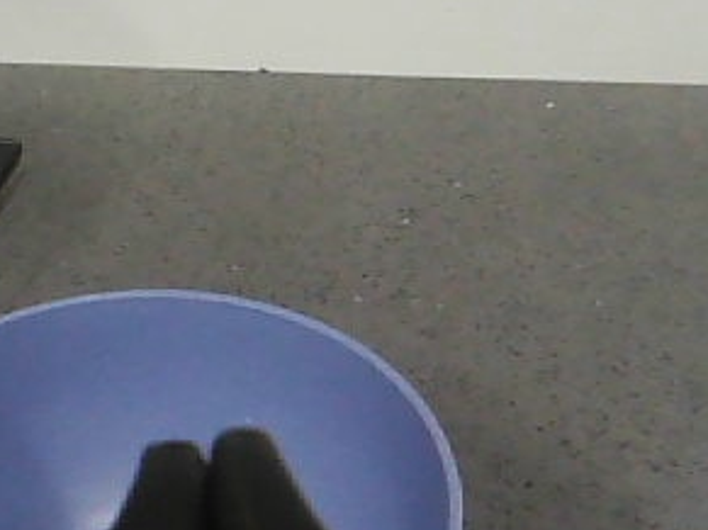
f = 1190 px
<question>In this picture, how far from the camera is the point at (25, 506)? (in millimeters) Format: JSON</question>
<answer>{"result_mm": 325}</answer>
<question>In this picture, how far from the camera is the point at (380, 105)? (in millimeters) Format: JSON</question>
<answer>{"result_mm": 599}</answer>
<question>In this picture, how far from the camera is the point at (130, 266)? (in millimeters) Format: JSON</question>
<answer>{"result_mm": 472}</answer>
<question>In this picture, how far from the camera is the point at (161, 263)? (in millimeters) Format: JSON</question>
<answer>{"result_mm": 475}</answer>
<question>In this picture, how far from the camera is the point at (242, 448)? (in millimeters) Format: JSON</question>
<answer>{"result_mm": 110}</answer>
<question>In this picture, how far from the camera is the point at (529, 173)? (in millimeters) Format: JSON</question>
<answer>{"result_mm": 543}</answer>
